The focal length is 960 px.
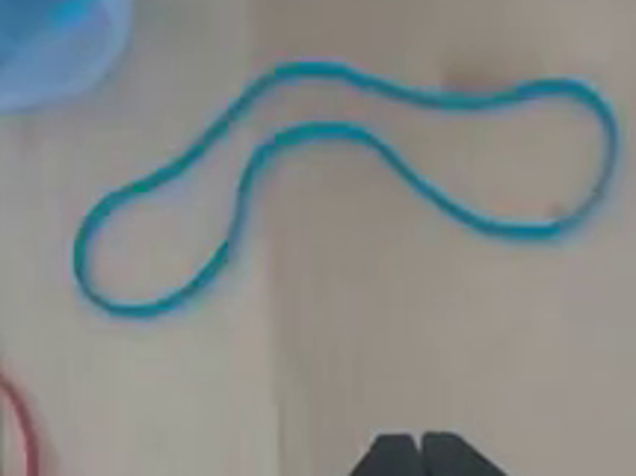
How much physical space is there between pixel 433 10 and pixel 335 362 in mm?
93

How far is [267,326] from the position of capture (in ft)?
0.731

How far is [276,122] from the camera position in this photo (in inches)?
9.53

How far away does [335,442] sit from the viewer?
0.211 meters

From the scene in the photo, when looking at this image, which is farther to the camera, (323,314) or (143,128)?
(143,128)

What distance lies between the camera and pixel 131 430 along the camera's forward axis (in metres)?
0.218

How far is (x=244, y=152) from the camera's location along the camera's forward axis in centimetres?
24.0

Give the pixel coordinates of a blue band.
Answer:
(329,131)

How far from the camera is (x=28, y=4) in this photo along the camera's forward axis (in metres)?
0.230

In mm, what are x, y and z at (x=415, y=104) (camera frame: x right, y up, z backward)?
(24, 32, -238)

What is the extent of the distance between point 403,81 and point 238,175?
1.84 inches

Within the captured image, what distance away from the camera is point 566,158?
228mm

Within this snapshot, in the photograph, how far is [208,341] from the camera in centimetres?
22.4

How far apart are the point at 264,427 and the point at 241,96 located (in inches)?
3.32

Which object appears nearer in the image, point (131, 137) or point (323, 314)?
point (323, 314)

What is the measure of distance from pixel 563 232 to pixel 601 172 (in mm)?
17

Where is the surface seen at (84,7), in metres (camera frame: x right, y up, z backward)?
(-0.057, 0.056, -0.244)

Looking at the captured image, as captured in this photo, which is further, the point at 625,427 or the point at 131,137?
the point at 131,137
